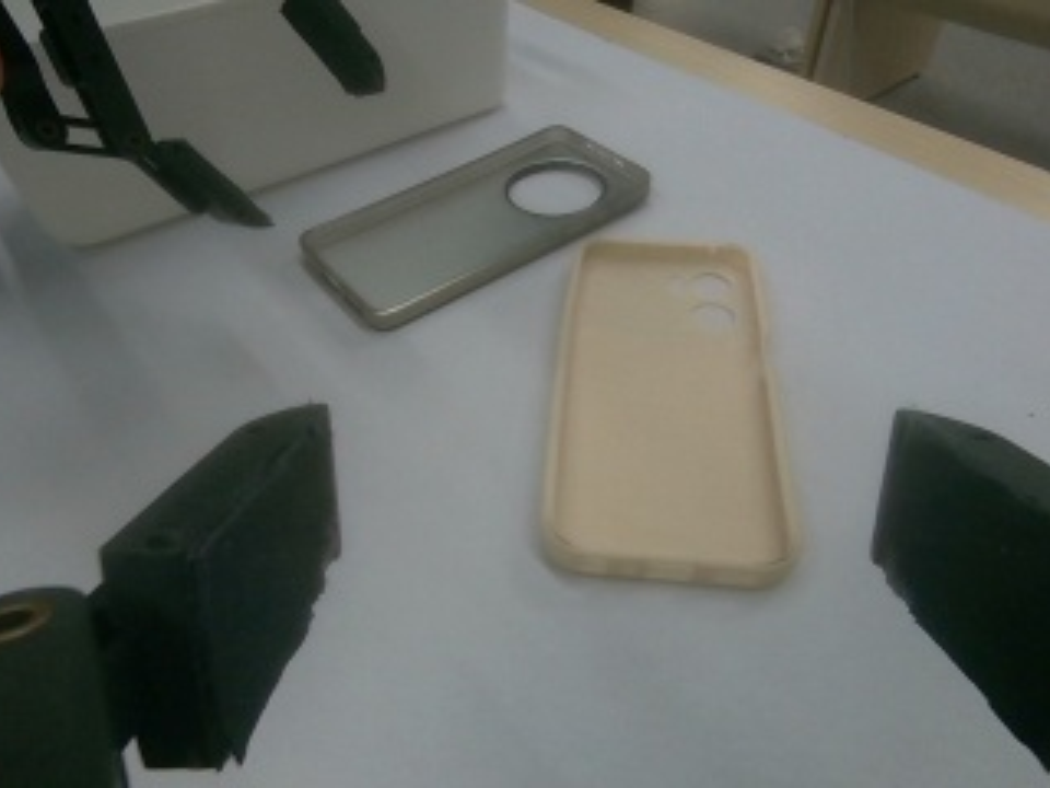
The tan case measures 8.3 centimetres across.
